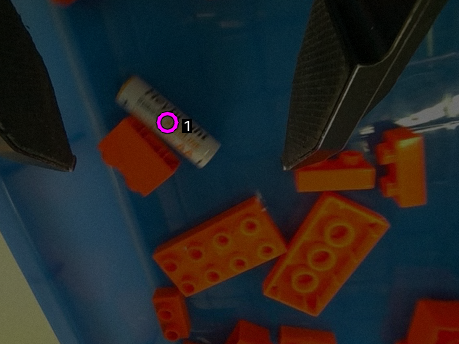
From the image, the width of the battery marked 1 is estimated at 0.014 meters.
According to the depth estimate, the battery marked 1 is 0.136 meters from the camera.
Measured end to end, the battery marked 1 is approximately 0.049 meters.
